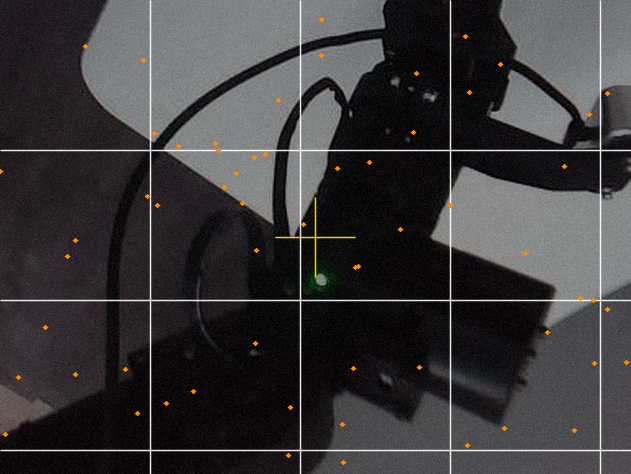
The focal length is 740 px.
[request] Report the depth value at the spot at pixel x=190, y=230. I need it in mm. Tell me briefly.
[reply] I'd say 1931 millimeters.
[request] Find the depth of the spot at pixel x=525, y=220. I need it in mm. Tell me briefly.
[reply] Maybe 583 millimeters.
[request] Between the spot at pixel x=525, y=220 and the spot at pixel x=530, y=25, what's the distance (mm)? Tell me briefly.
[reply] 180 millimeters or so.
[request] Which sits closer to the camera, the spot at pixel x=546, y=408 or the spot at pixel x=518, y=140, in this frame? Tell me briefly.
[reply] The spot at pixel x=518, y=140.
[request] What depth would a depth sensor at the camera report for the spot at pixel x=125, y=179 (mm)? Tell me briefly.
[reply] I'd estimate 1850 millimeters.
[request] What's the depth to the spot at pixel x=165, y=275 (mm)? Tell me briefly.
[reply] That's 2145 millimeters.
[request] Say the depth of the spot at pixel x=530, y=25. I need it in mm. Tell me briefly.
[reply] Around 450 millimeters.
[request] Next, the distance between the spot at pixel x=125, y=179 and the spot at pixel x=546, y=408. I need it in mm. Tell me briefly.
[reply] Best guess: 1185 millimeters.
